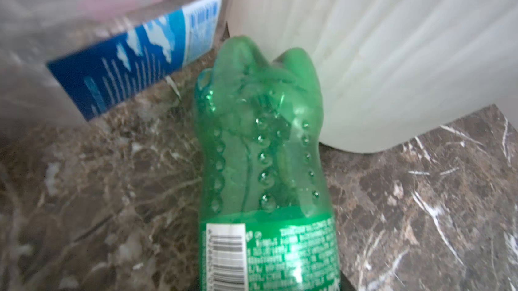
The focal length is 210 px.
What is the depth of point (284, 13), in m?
0.107
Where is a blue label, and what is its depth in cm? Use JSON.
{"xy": [101, 75], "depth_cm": 9.0}
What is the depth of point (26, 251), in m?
0.089
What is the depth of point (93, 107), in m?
0.100
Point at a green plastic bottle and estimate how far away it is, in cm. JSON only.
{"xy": [267, 228], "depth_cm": 6.7}
